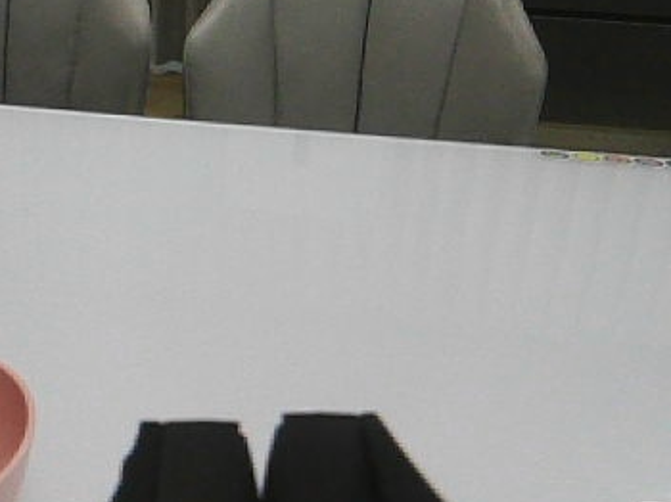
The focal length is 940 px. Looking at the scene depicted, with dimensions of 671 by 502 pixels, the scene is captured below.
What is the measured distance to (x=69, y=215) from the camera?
66.5 cm

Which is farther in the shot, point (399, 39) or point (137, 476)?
point (399, 39)

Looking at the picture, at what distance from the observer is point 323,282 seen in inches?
23.85

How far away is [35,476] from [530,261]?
0.38m

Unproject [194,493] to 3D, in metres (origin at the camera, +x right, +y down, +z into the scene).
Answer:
(-0.015, 0.025, 0.097)

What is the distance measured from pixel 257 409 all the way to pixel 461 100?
2.810 feet

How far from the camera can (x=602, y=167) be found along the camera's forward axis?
86.3 centimetres

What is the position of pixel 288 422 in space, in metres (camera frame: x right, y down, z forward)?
(-0.006, 0.021, 0.114)

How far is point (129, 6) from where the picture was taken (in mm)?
1250

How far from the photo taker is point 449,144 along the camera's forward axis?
0.90m

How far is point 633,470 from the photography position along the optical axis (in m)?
0.46

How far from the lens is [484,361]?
53.4 cm

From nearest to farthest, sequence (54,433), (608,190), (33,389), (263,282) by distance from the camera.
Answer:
(54,433)
(33,389)
(263,282)
(608,190)

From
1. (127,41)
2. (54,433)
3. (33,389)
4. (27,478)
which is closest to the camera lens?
(27,478)

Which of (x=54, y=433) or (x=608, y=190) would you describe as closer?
(x=54, y=433)

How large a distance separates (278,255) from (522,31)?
689mm

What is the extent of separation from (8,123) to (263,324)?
16.87 inches

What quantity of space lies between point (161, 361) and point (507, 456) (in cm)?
18.1

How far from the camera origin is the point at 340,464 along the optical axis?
106 millimetres

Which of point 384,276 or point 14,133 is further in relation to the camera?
point 14,133

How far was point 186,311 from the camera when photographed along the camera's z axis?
0.55m

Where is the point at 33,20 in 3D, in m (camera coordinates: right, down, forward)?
(-0.436, -0.335, 1.327)

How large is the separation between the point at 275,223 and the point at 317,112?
25.62 inches
